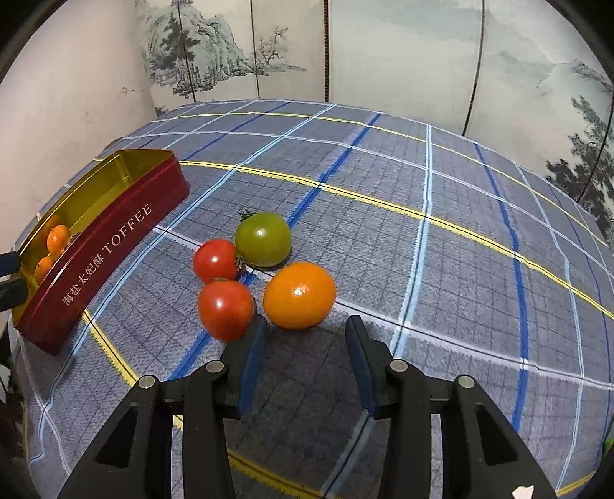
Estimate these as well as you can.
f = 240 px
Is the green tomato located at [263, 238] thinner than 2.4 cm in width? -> No
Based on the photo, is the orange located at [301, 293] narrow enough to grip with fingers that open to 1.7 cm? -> No
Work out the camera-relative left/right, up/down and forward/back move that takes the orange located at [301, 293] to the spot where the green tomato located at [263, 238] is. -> 2.3 cm left / 2.9 cm up / 2.5 cm forward
